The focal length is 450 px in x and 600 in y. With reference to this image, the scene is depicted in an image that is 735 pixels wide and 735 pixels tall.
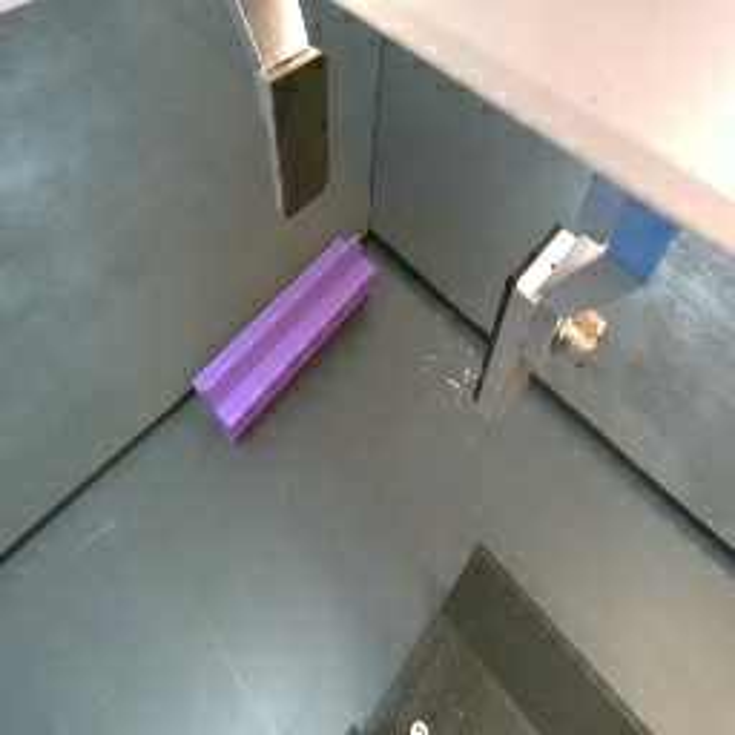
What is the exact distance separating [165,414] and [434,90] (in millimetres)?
293

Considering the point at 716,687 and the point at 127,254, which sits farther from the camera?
the point at 127,254

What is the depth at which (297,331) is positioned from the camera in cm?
33.6

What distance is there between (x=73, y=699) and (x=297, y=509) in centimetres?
14.7

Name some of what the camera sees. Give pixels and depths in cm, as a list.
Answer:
- grey wall [486, 202]: 35.5 cm
- grey floor [259, 575]: 28.1 cm

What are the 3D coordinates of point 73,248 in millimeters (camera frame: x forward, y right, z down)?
(291, -186, -60)

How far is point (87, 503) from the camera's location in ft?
0.990

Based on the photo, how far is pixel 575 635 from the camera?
0.865 feet

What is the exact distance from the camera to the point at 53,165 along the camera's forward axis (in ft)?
0.930

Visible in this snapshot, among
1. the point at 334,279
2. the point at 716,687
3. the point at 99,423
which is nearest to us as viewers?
the point at 716,687

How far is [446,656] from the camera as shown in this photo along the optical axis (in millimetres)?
253

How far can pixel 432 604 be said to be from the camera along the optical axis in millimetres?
272

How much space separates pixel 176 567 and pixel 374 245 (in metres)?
0.256

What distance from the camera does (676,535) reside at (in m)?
0.290

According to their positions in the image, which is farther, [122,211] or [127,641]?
[122,211]

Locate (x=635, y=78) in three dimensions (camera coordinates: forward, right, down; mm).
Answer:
(61, 38, -30)

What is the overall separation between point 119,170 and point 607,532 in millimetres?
372

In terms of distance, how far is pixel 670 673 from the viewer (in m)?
0.255
